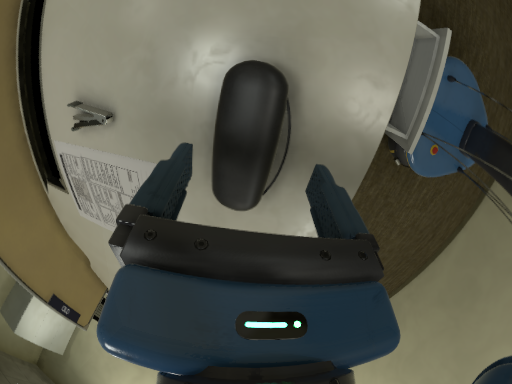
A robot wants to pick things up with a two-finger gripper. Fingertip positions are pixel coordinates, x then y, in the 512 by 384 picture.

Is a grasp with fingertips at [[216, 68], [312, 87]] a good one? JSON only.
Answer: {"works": false, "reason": "off_balance"}

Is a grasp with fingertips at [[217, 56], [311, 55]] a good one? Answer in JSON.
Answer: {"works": false, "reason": "slips"}

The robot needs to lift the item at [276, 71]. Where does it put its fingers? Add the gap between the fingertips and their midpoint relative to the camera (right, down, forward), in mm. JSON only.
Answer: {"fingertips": [[210, 131], [296, 149]], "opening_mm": 90, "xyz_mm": [-4, -53, 194]}

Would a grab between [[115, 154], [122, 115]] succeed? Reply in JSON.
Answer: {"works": false, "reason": "misses"}

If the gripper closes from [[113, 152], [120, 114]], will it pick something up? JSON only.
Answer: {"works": false, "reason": "misses"}

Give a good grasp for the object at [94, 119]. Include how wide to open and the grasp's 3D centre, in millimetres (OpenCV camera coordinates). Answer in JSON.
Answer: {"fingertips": [[91, 99], [92, 132]], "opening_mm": 53, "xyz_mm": [-239, -110, 203]}

